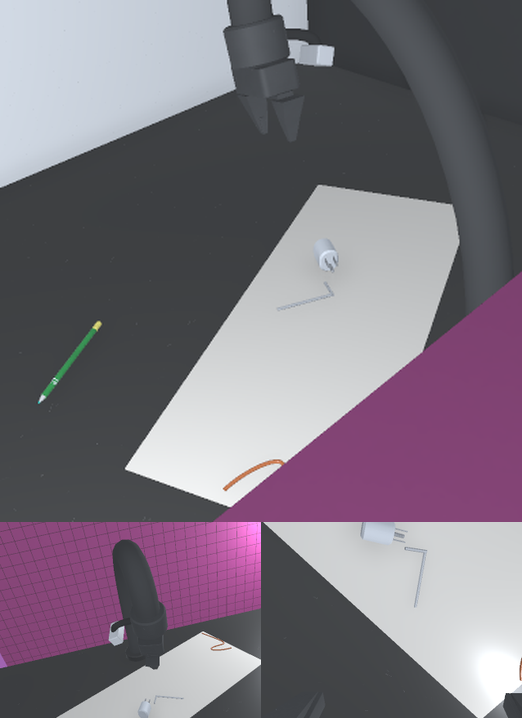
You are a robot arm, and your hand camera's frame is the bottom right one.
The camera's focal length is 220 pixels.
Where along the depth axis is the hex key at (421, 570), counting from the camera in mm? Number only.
299
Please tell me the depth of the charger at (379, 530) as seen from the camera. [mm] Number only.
237
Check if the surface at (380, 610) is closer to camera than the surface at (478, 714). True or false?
True.
